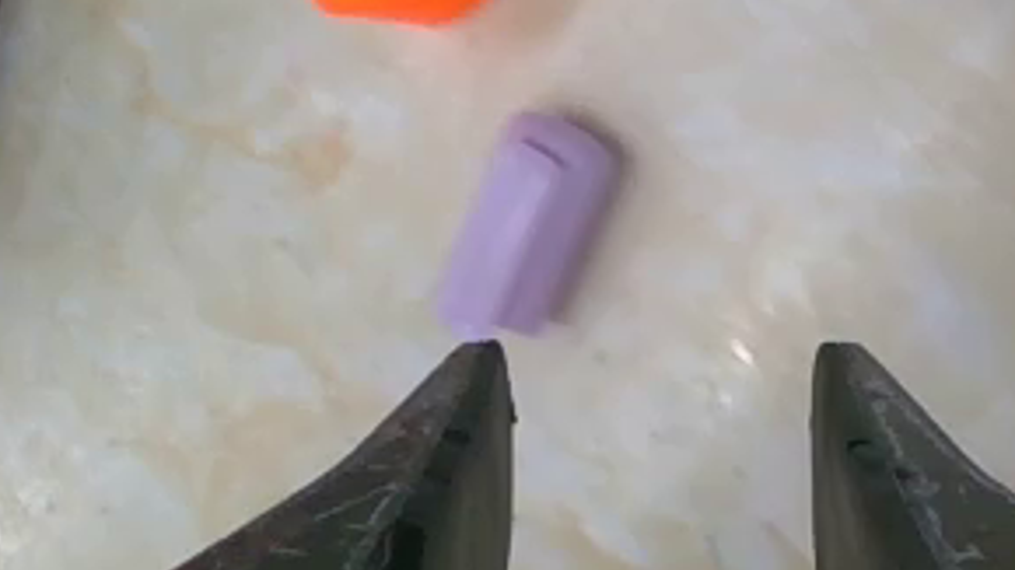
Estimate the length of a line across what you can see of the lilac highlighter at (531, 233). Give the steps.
Actual size: about 2.3 cm
Opposite edges: (473, 209), (583, 256)
Size in pixels = sqrt((583 - 473)^2 + (256 - 209)^2) = 120 px
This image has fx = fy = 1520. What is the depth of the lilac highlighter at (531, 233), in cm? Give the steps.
Distance from the camera = focal length * actual size / size in pixels = 1520 * 2.3 / 120 = 29.1 cm
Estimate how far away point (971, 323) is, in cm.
26.9
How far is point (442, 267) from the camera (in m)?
0.32
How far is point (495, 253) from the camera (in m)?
0.29
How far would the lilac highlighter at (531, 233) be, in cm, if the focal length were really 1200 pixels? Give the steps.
Distance from the camera = focal length * actual size / size in pixels = 1200 * 2.3 / 120 = 23.0 cm
